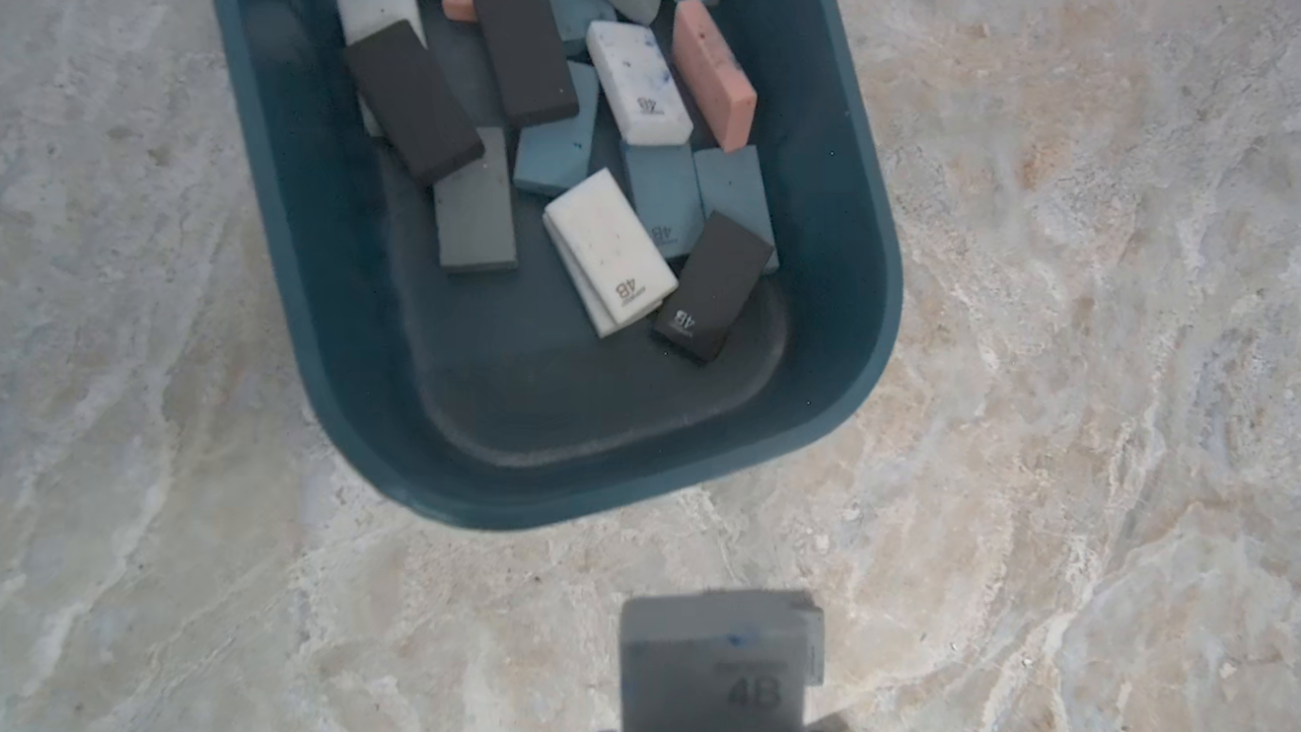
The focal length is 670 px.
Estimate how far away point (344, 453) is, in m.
0.159
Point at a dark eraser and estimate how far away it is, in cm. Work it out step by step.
Location: (428, 128)
Opposite edges: (379, 122), (446, 82)
Apparent size = √((446 − 379)² + (122 − 82)²) = 78 px
Actual size ≈ 2.4 cm
Depth = focal length × actual size / apparent size = 670 × 2.4 / 78 = 20.6 cm
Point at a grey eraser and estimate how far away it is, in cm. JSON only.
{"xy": [718, 654], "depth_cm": 8.5}
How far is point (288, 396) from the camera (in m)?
0.216
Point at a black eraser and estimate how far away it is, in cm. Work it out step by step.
Location: (698, 313)
Opposite edges: (681, 349), (744, 228)
Apparent size = √((744 − 681)² + (349 − 228)²) = 136 px
Actual size ≈ 4.5 cm
Depth = focal length × actual size / apparent size = 670 × 4.5 / 136 = 22.2 cm
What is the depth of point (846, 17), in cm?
27.7
